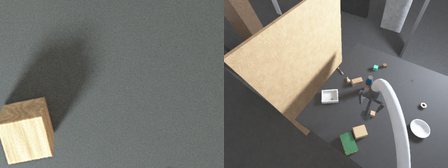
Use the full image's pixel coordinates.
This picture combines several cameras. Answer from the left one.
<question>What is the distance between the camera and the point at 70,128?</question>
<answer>About 0.244 m from the camera.</answer>
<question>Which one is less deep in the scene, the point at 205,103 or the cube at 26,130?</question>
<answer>Pretty sure it's the cube at 26,130.</answer>
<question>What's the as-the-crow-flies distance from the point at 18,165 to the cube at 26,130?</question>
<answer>About 0.052 m.</answer>
